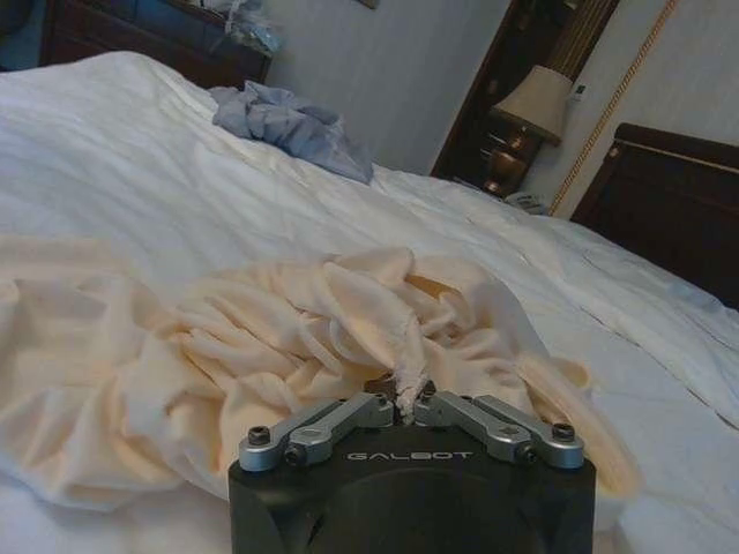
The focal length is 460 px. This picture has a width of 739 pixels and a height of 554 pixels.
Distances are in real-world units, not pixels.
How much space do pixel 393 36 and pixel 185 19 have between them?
1.502 meters

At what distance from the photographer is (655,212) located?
76.77 inches

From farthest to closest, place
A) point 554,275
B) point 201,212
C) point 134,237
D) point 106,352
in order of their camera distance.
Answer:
point 554,275, point 201,212, point 134,237, point 106,352

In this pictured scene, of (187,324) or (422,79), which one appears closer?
(187,324)

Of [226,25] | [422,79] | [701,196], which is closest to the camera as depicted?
[701,196]

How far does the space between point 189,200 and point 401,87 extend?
11.116 feet

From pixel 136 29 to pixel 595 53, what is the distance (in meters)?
2.580

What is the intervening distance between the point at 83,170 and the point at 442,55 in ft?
11.778

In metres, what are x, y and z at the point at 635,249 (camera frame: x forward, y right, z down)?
(2.001, 1.162, -0.146)

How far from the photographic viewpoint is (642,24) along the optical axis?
2310 millimetres

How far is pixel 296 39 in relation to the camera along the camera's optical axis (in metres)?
3.203

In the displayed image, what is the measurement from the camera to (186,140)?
70.5cm

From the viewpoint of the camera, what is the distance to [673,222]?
186.8 centimetres

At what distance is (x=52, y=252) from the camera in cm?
30.0

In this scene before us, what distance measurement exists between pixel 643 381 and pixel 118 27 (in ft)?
9.894

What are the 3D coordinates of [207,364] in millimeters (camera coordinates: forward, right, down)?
(240, -87, 43)

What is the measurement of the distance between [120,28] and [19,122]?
2.570 meters

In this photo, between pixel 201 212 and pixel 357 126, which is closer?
pixel 201 212

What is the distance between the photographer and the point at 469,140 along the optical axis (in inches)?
146.23

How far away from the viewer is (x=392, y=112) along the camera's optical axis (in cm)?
363.2

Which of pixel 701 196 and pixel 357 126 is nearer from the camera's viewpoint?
pixel 701 196

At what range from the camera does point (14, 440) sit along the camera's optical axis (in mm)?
186

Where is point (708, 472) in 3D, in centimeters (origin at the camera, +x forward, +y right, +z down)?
(45.5, 33.8, 19.1)
